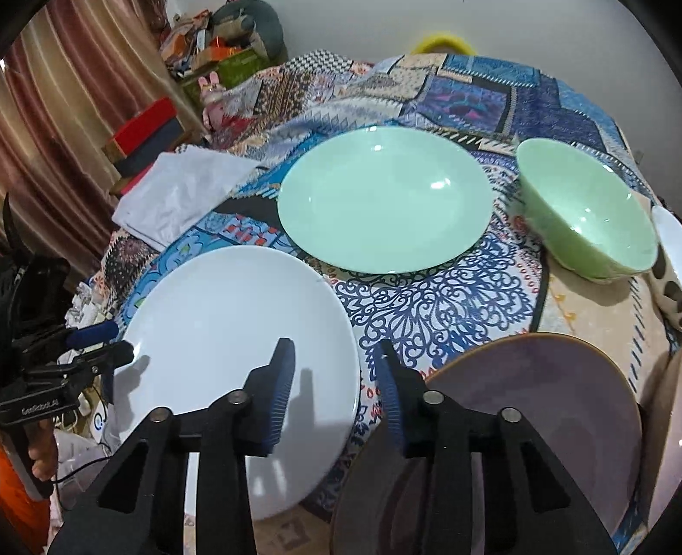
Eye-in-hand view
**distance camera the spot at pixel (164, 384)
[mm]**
about 158 millimetres

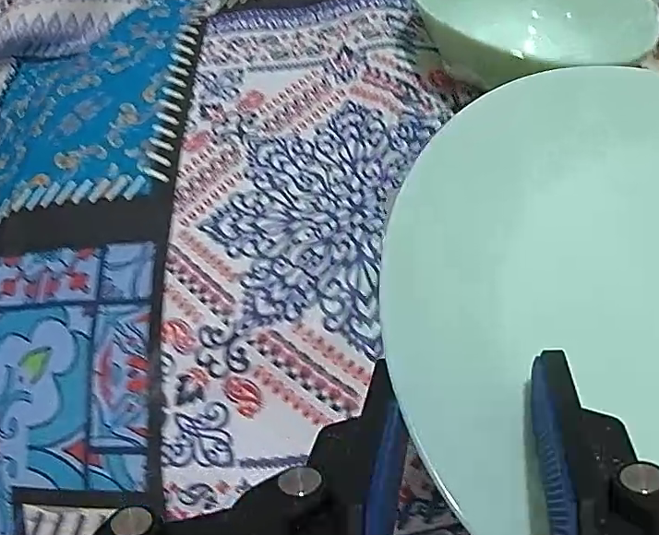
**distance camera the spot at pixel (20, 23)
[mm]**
about 447 millimetres

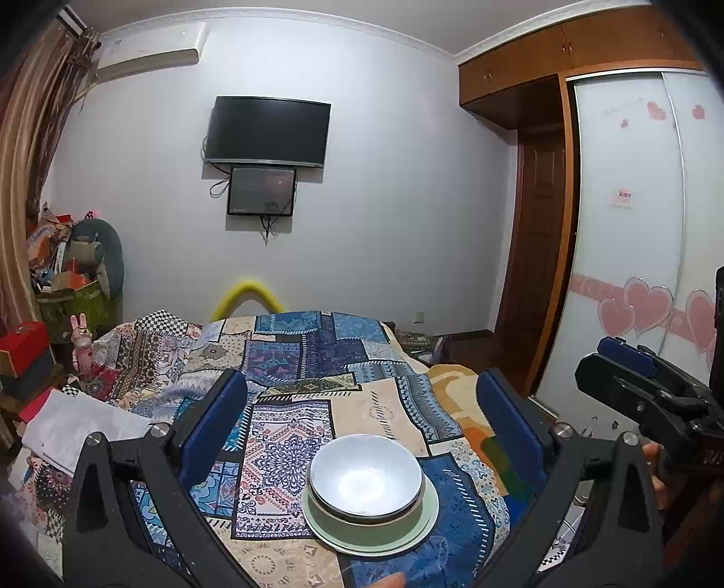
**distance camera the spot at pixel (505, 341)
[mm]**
about 2301 millimetres

